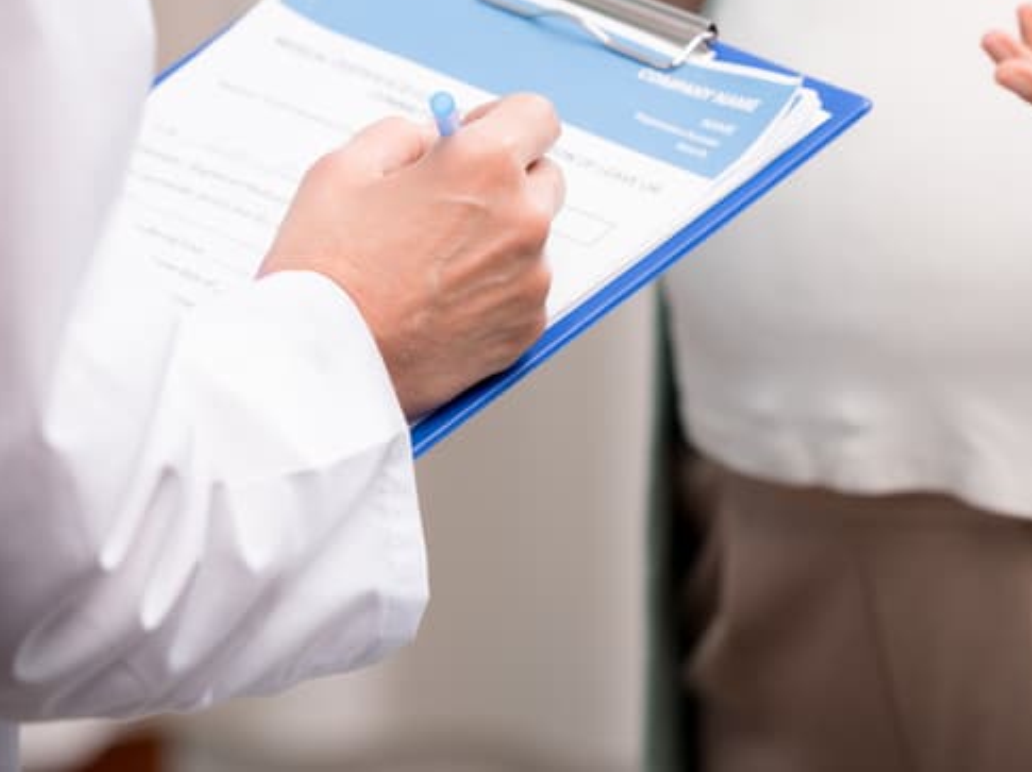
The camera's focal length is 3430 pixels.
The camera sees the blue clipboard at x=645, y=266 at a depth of 111.5 centimetres.
